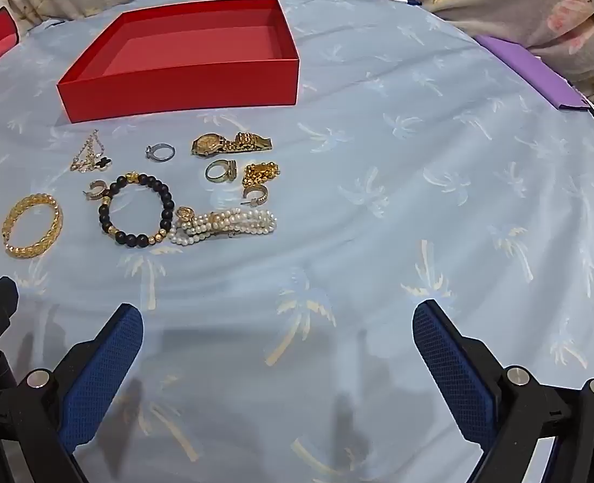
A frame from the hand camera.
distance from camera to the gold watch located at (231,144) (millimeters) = 262
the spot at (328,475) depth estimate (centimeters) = 13.4
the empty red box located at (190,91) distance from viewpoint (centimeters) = 27.7
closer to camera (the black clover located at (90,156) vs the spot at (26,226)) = spot at (26,226)
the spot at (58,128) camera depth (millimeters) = 272
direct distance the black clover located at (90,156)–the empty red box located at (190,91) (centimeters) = 11.0
